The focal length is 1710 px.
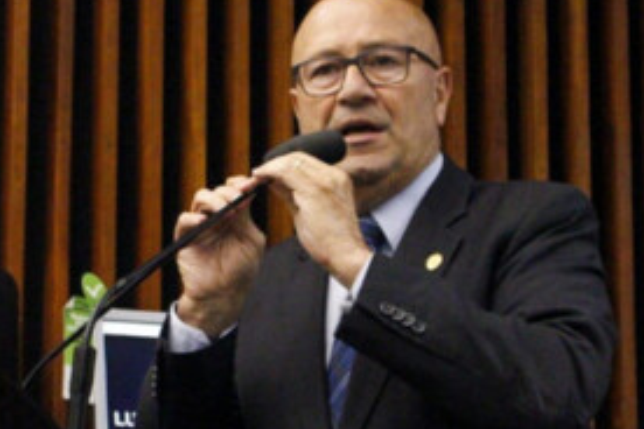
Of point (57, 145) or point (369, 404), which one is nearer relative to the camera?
point (369, 404)

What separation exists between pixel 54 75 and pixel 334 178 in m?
1.78

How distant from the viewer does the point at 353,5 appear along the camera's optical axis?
2047 millimetres

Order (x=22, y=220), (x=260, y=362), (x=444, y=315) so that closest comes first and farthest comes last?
(x=444, y=315), (x=260, y=362), (x=22, y=220)

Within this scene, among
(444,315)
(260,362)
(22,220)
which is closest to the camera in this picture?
(444,315)

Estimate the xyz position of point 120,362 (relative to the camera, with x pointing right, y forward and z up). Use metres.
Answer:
(-0.32, 2.73, -0.24)

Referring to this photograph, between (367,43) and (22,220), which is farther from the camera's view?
(22,220)

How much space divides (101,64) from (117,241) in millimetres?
353

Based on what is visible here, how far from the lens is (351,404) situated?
1.76 meters

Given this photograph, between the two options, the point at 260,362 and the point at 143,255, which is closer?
the point at 260,362

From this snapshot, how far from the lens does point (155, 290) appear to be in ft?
10.6

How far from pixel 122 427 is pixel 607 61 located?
63.1 inches

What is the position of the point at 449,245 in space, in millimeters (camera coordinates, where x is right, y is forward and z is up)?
(139, 1883, -35)

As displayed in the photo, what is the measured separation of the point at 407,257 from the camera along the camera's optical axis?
188 cm

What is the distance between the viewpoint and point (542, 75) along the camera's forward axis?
12.2ft

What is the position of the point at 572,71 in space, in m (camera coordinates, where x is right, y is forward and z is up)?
(0.54, 3.75, 0.31)

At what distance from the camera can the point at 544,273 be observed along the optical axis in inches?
71.0

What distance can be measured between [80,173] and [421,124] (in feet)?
4.85

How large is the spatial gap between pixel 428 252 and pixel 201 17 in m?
1.67

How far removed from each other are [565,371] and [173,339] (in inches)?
16.3

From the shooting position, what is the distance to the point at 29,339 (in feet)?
10.5

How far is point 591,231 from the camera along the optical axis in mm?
1883

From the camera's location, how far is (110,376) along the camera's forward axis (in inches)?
106
